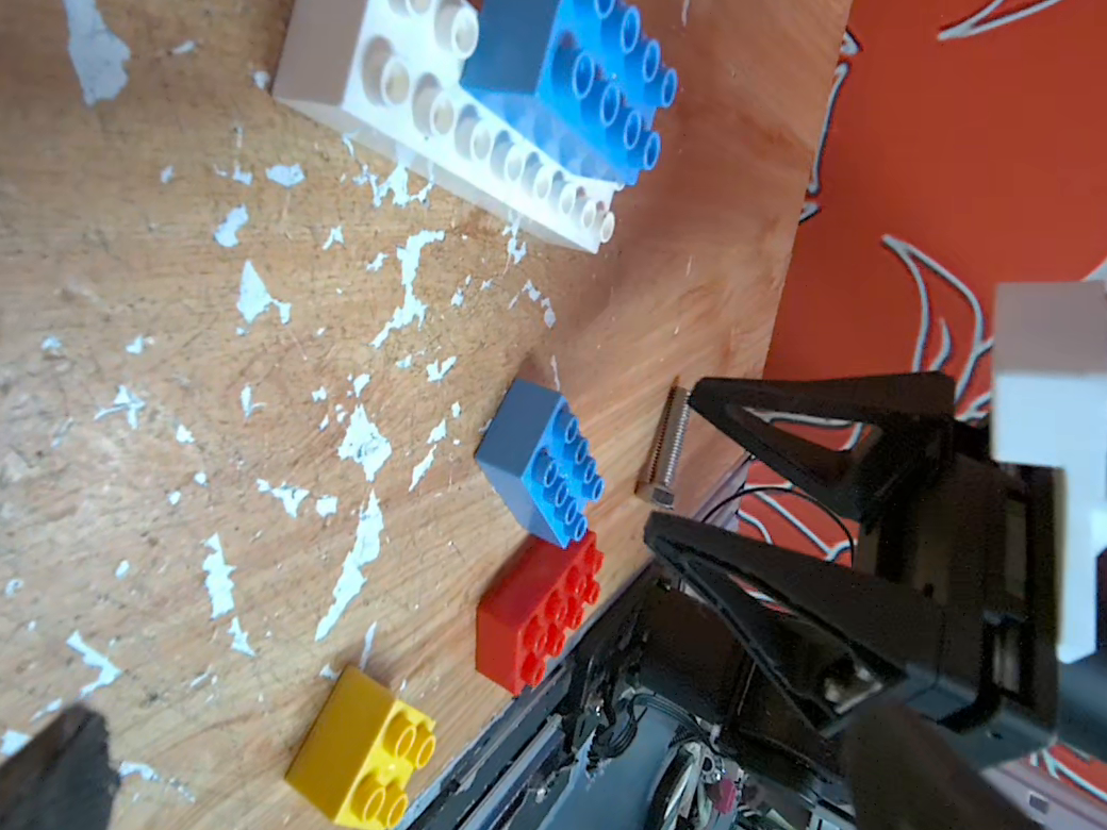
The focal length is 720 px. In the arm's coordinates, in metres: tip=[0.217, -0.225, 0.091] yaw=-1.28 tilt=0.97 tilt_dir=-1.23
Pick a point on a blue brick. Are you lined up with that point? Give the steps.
Blue brick: at (566, 67)
Going straight down, the gripper lands at: (126, 529)
Offset right in the image ≈ 0.083 m
Offset up in the image ≈ 0.072 m
Image right, in the arm's axes = (cos(yaw), sin(yaw)) = (cos(-1.28), sin(-1.28)) = (0.287, -0.958)
Image up, in the arm's axes = (-sin(yaw), cos(yaw)) = (0.958, 0.287)
Move = offset right · image right + offset up · image up = 0.083 · (0.287, -0.958) + 0.072 · (0.958, 0.287) = (0.093, -0.059) m
New position = tip + move = (0.217, -0.225) + (0.093, -0.059) = (0.310, -0.284) m
Length of the move = √(0.093² + (-0.059)²) = 0.110 m
Lined up (within 0.02 m)? 0.110 ≥ 0.02, so no
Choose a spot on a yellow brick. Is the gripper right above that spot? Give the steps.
Yellow brick: at (368, 745)
Going straight down, the gripper lands at: (126, 529)
Offset right in the image ≈ 0.040 m
Offset up in the image ≈ -0.085 m
Image right, in the arm's axes = (cos(yaw), sin(yaw)) = (cos(-1.28), sin(-1.28)) = (0.287, -0.958)
Image up, in the arm's axes = (-sin(yaw), cos(yaw)) = (0.958, 0.287)
Move = offset right · image right + offset up · image up = 0.040 · (0.287, -0.958) + (-0.085) · (0.958, 0.287) = (-0.070, -0.063) m
New position = tip + move = (0.217, -0.225) + (-0.070, -0.063) = (0.147, -0.288) m
Length of the move = √((-0.070)² + (-0.063)²) = 0.094 m
Lined up (within 0.02 m)? 0.094 ≥ 0.02, so no
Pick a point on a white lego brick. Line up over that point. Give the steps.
White lego brick: at (382, 31)
Going straight down, the gripper lands at: (126, 529)
Offset right in the image ≈ 0.053 m
Offset up in the image ≈ 0.079 m
Image right, in the arm's axes = (cos(yaw), sin(yaw)) = (cos(-1.28), sin(-1.28)) = (0.287, -0.958)
Image up, in the arm's axes = (-sin(yaw), cos(yaw)) = (0.958, 0.287)
Move = offset right · image right + offset up · image up = 0.053 · (0.287, -0.958) + 0.079 · (0.958, 0.287) = (0.091, -0.028) m
New position = tip + move = (0.217, -0.225) + (0.091, -0.028) = (0.308, -0.253) m
Length of the move = √(0.091² + (-0.028)²) = 0.095 m
Lined up before the move (within 0.02 m)? 0.095 ≥ 0.02, so no
